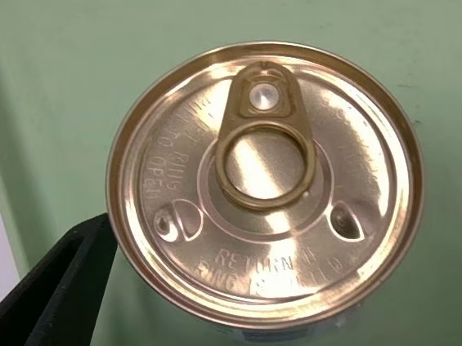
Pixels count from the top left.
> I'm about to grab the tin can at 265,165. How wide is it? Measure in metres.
It measures about 0.065 m.
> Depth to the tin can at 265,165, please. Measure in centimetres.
11.3 cm, roughly.
